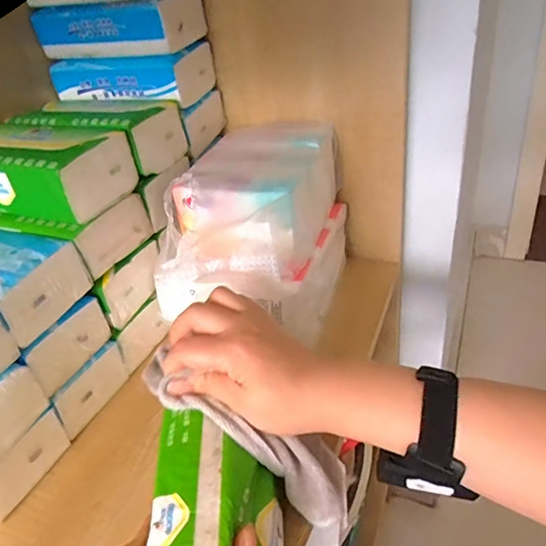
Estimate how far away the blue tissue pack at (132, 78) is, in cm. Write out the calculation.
Edges: (56, 94), (215, 72)
Physical size: about 19.2 cm
Size in pixels = sqrt((215 - 56)^2 + (94 - 72)^2) = 161 px
Focal length: about 480 px
Depth = focal length * physical size / size in pixels = 480 * 19.2 / 161 = 57.2 cm
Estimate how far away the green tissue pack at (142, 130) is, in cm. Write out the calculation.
Edges: (9, 122), (182, 122)
Physical size: about 18.6 cm
Size in pixels = 182 - 9 = 173 px
Depth = focal length * physical size / size in pixels = 480 * 18.6 / 173 = 51.6 cm
